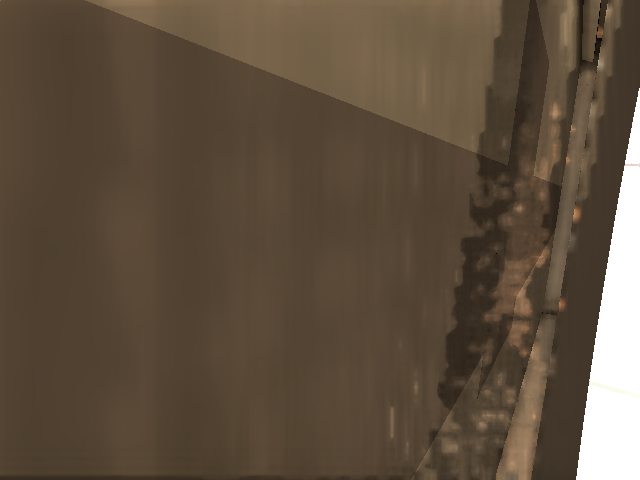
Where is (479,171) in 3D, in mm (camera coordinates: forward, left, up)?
(644, -262, 113)

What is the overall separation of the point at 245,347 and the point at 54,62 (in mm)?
151

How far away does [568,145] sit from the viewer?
4.01m

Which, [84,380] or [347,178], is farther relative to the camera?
[347,178]

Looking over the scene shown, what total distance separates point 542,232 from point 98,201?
2.59 m

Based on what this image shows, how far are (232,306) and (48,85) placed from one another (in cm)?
12.0

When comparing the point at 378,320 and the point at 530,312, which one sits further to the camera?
the point at 530,312

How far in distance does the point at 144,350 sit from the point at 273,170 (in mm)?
108

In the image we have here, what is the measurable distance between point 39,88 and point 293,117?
0.413 feet

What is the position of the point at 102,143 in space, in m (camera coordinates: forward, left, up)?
(0.135, 0.075, 0.033)

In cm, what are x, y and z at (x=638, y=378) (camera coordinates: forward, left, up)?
(440.4, -357.8, -155.6)

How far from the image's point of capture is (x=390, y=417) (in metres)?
0.43

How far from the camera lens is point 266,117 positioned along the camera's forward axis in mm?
201

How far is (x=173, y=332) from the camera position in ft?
0.56

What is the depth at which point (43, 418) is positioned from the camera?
13.1 cm

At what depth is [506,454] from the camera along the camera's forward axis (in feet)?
6.47

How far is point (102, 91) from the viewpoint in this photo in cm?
13.2

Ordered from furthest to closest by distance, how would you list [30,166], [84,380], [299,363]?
1. [299,363]
2. [84,380]
3. [30,166]

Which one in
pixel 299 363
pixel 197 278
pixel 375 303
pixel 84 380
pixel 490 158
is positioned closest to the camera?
pixel 84 380

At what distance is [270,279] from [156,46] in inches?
4.95

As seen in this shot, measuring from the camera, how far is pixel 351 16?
0.840 ft

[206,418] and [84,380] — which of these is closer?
[84,380]

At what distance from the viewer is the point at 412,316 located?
1.475 ft
